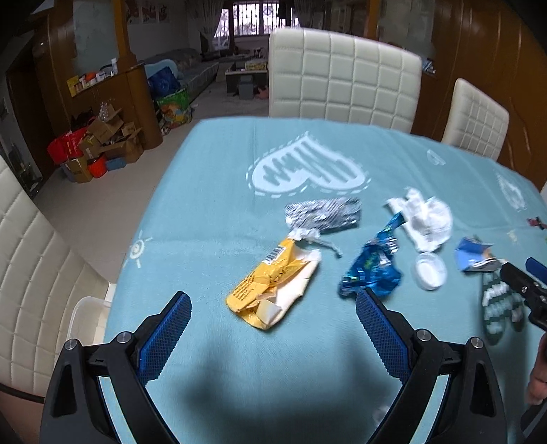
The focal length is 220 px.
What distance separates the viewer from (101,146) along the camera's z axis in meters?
1.456

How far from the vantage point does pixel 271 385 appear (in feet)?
0.412

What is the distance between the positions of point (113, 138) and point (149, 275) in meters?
2.036

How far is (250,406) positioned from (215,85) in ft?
13.670

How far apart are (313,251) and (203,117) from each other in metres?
2.557

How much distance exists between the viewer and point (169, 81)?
6.099ft

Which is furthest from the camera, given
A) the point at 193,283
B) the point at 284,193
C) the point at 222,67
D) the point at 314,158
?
the point at 222,67

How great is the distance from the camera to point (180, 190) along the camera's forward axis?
25.9cm

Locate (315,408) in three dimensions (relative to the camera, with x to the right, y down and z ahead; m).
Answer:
(0.031, 0.136, 0.112)

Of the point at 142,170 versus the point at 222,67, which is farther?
the point at 222,67

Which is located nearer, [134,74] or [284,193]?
[284,193]

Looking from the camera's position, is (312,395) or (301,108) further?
(301,108)

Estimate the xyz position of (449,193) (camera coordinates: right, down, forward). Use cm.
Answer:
(29.2, -5.1, 27.1)

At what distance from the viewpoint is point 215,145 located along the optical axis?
1.079 ft

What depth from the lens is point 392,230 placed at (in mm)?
184

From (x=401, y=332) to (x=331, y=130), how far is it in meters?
0.374

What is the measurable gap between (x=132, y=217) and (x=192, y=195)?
1308mm

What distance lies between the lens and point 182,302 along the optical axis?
0.098 m

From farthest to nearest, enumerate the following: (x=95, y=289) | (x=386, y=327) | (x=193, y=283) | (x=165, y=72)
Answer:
(x=165, y=72) → (x=95, y=289) → (x=193, y=283) → (x=386, y=327)

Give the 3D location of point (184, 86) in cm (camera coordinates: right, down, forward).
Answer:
(-103.9, -159.7, 202.8)

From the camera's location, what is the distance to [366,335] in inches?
5.87

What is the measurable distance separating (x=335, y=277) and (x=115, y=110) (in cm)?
222.3

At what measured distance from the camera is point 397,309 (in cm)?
16.2
